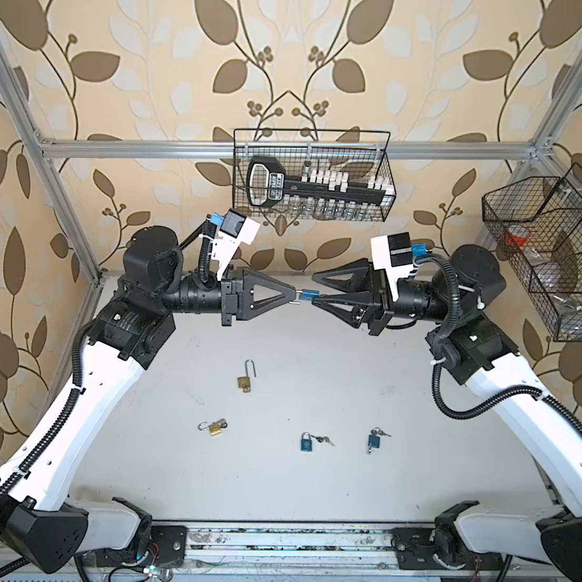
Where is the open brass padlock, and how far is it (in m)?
(244, 383), 0.984 m
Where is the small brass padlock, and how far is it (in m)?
(215, 427), 0.904 m
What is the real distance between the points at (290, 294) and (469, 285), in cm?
22.0
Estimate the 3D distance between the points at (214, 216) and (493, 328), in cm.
39.6
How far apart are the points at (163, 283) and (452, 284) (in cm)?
32.8
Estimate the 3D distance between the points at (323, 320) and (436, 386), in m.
0.171
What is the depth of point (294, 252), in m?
1.210
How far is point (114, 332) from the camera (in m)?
0.472
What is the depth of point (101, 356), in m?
0.455
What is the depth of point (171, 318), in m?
0.500
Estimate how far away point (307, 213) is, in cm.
90.3
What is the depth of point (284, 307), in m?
0.543
